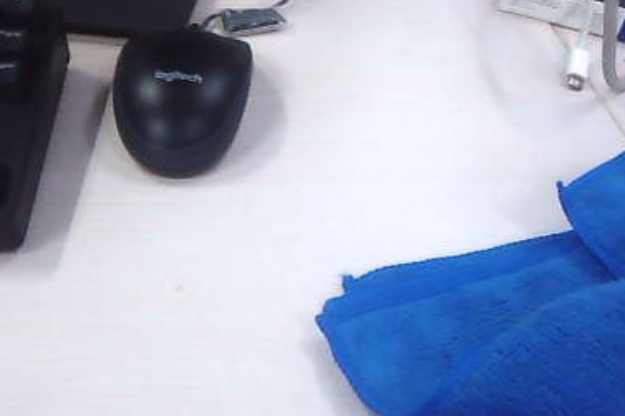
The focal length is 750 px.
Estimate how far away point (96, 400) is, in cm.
23.7
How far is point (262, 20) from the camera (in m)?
0.443
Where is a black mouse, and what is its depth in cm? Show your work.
Position in the image: (183, 83)
Opposite edges: (113, 84), (240, 116)
Size in pixels = √((240 - 113)² + (116 - 84)²) = 131 px
Physical size ≈ 5.7 cm
Distance from the camera = focal length × physical size / size in pixels = 750 × 5.7 / 131 = 32.6 cm
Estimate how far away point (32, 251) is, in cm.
28.4
